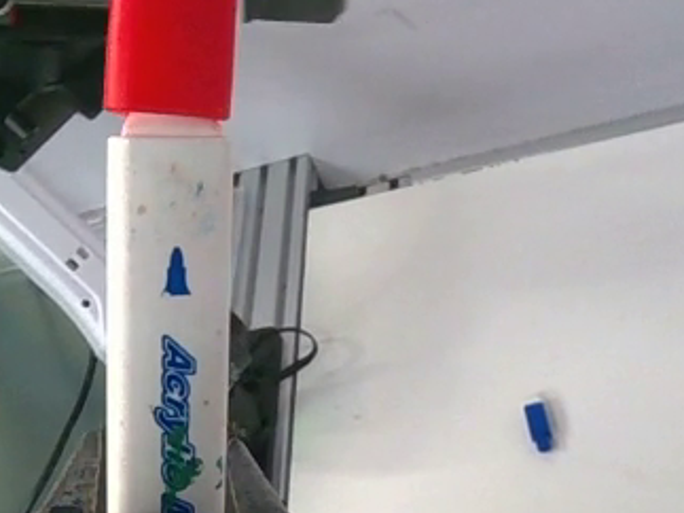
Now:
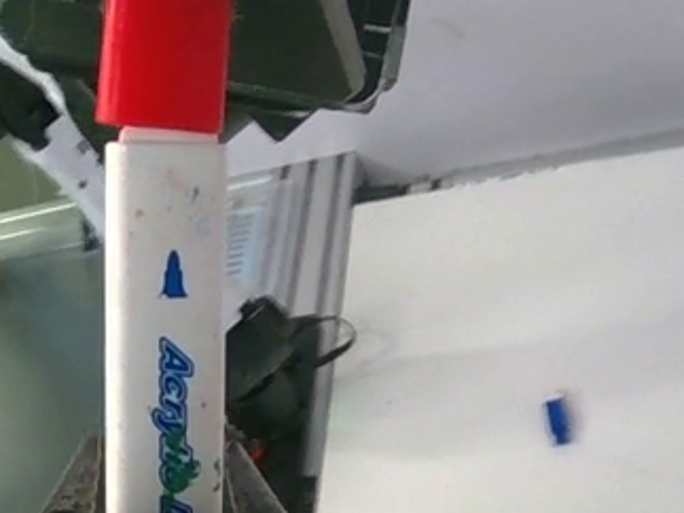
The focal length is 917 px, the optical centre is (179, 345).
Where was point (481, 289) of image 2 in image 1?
[448, 289]
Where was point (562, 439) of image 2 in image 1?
[544, 446]
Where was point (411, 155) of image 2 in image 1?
[367, 155]
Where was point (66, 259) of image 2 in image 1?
[9, 283]
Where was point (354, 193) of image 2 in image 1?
[309, 198]
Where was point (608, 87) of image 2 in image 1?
[568, 73]
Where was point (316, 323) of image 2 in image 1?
[277, 334]
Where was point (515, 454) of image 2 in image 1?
[495, 464]
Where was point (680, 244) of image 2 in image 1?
[656, 231]
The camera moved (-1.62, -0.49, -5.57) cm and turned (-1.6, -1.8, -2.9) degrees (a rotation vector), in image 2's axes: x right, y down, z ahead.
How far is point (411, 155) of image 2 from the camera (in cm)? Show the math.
Same point in image 1: (367, 155)
Lens distortion: small
Without the rotation = (367, 155) rotated by (1.6, 1.8, 2.9) degrees = (409, 137)
Disparity in y = 137 - 155 = -18 px
Pixels from centre = 137 - 345 = -208 px
Depth = (focal length · move down - pixels from centre · move ahead) / disparity = (917 · (-0.49) - (-208) · (-5.57)) / (-18) = (-449.33 - 1158.56) / (-18) = -1607.89 / (-18) = 89.3 cm
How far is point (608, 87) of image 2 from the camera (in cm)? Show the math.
Same point in image 1: (568, 73)
Lens distortion: small
Without the rotation = (568, 73) rotated by (1.6, 1.8, 2.9) degrees = (620, 62)
Disparity in y = 62 - 87 = -25 px
Pixels from centre = 62 - 345 = -283 px
Depth = (focal length · move down - pixels from centre · move ahead) / disparity = (917 · (-0.49) - (-283) · (-5.57)) / (-25) = (-449.33 - 1576.31) / (-25) = -2025.64 / (-25) = 81.0 cm
